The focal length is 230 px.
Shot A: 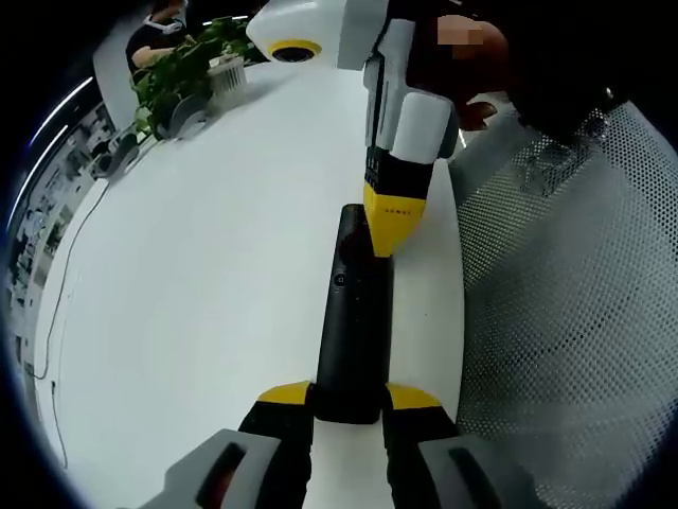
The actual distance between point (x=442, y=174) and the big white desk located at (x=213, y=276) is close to 24cm.
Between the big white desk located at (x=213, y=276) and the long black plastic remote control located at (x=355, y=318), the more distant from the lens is the big white desk.
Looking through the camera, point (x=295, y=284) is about 15cm away.
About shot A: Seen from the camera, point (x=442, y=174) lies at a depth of 21cm.
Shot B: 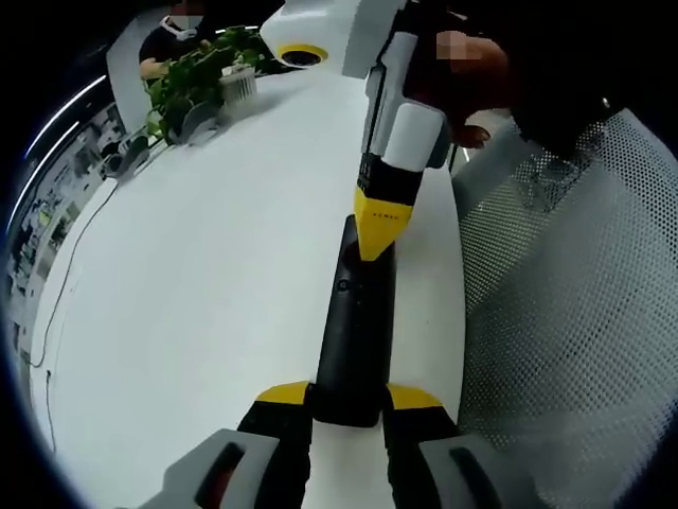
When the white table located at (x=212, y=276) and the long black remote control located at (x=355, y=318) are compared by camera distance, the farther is the white table.
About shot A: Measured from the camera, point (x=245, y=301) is 15cm away.
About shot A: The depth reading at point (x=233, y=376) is 12cm.
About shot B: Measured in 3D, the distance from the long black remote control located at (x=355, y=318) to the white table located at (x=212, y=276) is 13cm.
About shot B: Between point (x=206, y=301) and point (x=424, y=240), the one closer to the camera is point (x=206, y=301).
